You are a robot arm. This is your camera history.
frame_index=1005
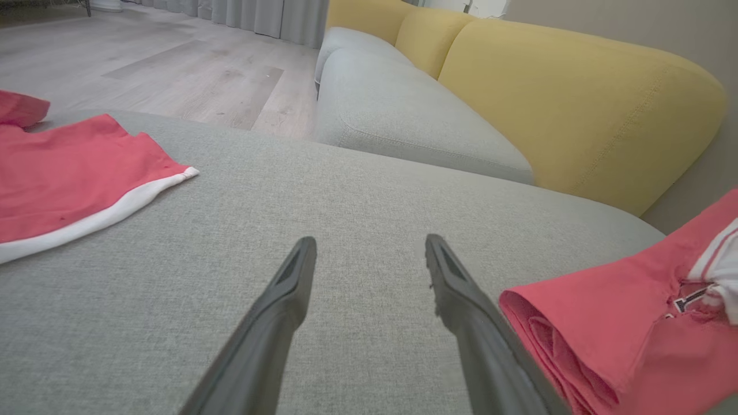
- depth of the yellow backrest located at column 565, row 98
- ~2.4 ft
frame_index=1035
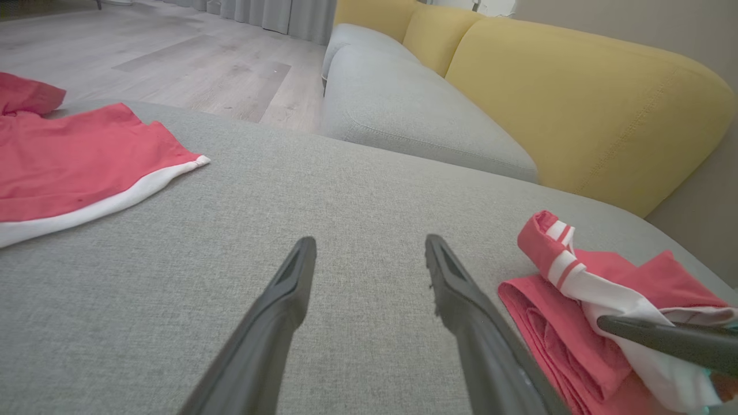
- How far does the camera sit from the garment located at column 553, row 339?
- ~0.7 ft
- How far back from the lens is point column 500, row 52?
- ~3.6 ft
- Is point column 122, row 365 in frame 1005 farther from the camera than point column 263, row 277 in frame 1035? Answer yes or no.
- No
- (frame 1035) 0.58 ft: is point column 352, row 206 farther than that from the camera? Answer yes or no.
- Yes
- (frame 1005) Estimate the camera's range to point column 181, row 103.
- ~4.1 ft
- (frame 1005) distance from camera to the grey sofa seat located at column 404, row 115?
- ~2.3 ft
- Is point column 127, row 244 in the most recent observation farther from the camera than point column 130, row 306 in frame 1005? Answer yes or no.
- Yes
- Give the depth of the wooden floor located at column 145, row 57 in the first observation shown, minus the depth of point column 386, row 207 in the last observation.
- 4.2 ft
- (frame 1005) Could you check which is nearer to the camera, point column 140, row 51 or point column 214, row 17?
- Point column 140, row 51
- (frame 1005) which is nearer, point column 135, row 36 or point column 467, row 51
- Point column 467, row 51
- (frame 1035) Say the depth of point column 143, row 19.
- ~6.8 ft
